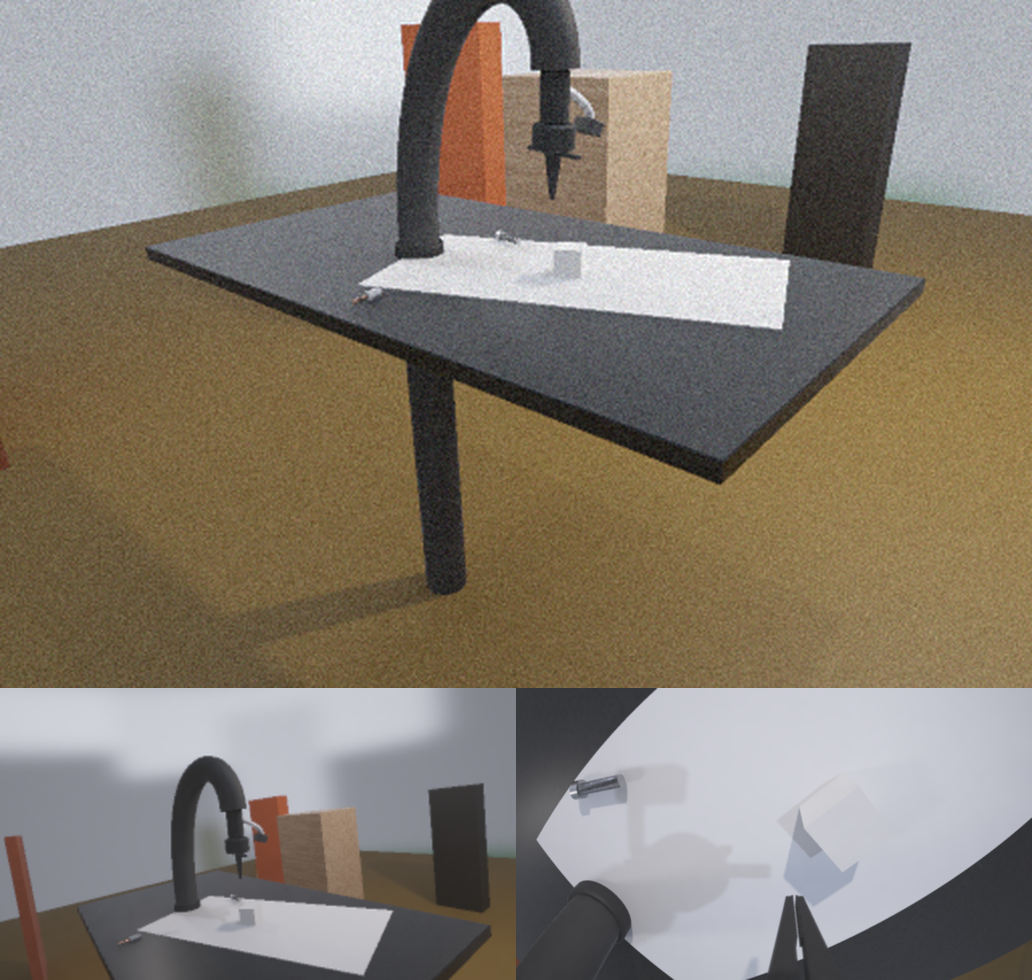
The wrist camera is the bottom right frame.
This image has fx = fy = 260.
How big a vertical shift, in the tool frame, aims the gripper at the bolt? -> up: 3.5 cm
For the bolt, what's the left/right correction for the gripper? -> left: 16.8 cm
